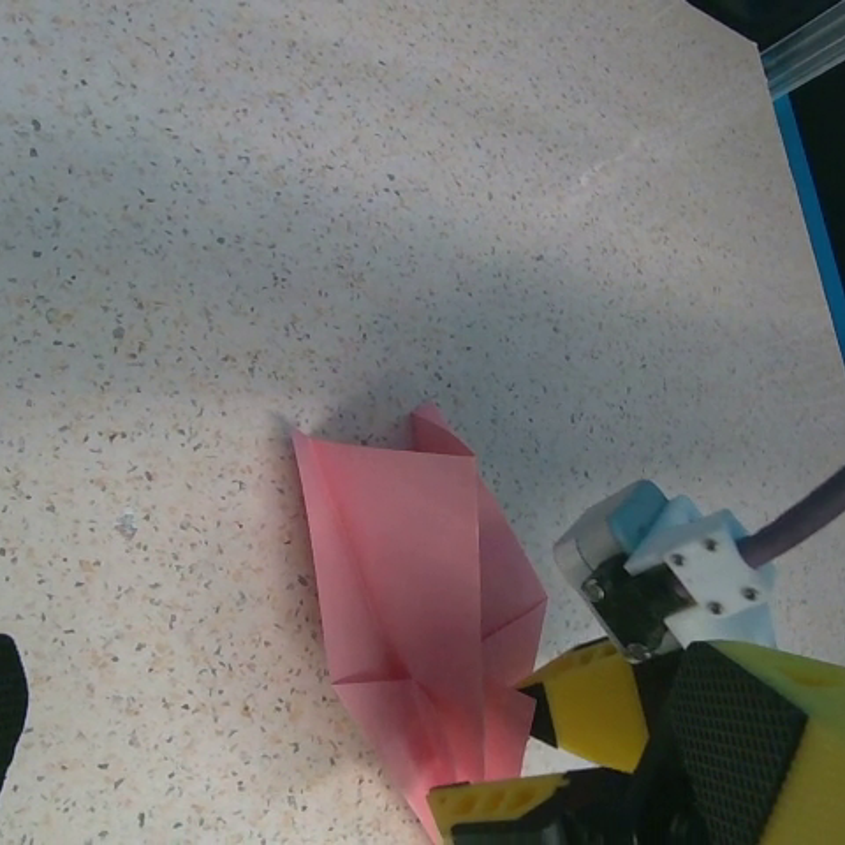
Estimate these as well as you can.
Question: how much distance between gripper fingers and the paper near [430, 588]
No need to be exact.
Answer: 7in

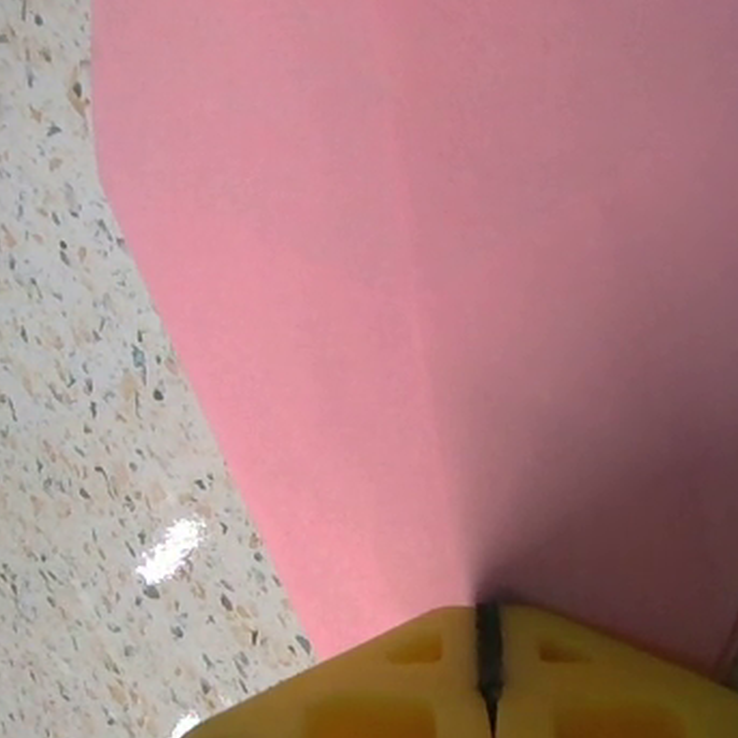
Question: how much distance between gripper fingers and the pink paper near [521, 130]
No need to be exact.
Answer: 2in

